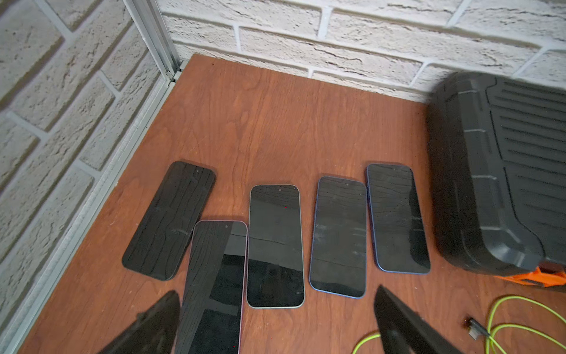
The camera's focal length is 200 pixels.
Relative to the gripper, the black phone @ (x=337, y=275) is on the right.
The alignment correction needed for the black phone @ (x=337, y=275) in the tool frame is 7.4 centimeters right and 12.7 centimeters down.
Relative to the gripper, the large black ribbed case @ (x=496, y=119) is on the right.
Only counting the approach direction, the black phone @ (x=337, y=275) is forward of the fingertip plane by 11.3 centimeters.
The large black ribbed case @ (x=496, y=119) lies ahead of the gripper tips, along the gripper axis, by 22.4 centimeters.
